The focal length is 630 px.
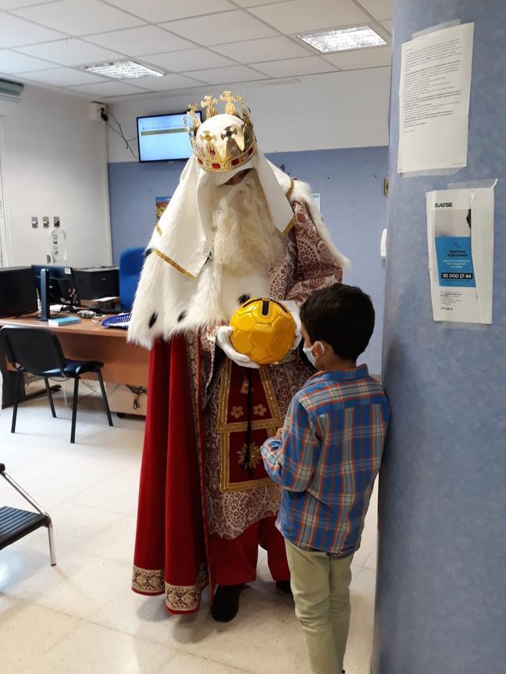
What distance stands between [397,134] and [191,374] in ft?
3.29

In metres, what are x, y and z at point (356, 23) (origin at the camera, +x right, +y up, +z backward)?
(0.68, 2.05, -4.17)

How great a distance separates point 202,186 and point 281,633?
4.79 feet

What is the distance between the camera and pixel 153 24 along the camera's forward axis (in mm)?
4148

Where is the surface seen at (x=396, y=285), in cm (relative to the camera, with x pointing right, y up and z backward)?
(33, 12, -145)

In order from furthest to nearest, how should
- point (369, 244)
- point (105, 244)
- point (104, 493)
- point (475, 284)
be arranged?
point (105, 244)
point (369, 244)
point (104, 493)
point (475, 284)

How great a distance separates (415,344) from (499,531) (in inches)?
17.0

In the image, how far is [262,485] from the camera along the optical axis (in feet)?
6.81

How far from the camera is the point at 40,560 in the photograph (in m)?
2.57

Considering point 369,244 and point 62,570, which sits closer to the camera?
point 62,570

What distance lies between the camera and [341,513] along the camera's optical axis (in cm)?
145

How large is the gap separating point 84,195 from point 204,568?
533 cm

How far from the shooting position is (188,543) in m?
2.02

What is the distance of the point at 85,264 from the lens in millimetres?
6700

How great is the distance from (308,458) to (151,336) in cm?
84

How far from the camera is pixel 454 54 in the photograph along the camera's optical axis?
1.24 metres

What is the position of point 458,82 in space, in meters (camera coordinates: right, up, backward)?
(0.40, 0.50, -1.24)

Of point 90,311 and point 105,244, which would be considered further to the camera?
point 105,244

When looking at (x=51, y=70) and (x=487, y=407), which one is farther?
(x=51, y=70)

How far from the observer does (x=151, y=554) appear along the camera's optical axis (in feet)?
6.89

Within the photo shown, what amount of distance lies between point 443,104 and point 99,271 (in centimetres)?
378

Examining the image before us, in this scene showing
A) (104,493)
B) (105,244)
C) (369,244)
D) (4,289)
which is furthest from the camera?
(105,244)

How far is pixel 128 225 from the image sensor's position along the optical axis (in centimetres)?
690
